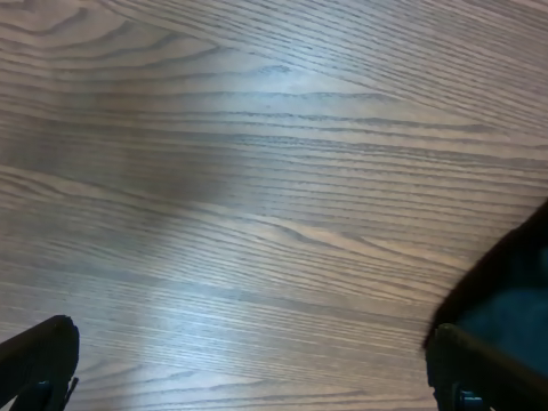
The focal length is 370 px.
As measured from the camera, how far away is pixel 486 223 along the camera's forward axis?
1.161ft

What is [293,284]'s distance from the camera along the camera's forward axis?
0.338 m

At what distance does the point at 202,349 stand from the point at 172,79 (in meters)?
0.238

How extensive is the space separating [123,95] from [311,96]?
14.1 centimetres

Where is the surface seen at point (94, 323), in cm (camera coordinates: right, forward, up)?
(-15.7, 31.5, -10.3)

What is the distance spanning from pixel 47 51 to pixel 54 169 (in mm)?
84

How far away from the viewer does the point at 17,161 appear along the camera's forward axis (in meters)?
0.267

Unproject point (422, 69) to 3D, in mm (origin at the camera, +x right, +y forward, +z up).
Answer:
(119, 302, 109)

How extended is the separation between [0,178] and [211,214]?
0.531 ft

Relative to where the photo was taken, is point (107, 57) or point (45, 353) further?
point (107, 57)

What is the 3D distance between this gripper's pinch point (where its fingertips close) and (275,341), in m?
0.274

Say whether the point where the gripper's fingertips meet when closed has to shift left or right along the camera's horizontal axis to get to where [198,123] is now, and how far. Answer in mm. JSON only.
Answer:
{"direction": "left", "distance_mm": 53}

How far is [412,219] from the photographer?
33.9cm

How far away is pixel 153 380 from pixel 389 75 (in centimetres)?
34.0

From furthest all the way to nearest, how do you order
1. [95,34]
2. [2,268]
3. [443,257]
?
[443,257], [2,268], [95,34]

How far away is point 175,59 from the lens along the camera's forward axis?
267mm

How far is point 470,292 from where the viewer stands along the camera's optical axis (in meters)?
0.374

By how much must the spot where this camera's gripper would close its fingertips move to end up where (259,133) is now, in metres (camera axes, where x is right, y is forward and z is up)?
(-0.006, 0.198, 0.091)

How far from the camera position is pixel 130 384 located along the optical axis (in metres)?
0.339

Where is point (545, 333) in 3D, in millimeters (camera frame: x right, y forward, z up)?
(254, 357, -121)

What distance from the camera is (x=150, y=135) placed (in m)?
0.279

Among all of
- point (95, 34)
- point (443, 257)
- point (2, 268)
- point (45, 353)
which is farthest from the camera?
point (443, 257)

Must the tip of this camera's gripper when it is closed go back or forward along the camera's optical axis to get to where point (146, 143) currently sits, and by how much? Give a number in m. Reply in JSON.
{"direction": "forward", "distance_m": 0.185}

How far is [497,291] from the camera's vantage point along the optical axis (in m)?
0.368

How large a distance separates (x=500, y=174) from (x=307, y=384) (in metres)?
0.270

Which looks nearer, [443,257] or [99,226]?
[99,226]

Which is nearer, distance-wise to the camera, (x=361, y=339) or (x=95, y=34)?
(x=95, y=34)
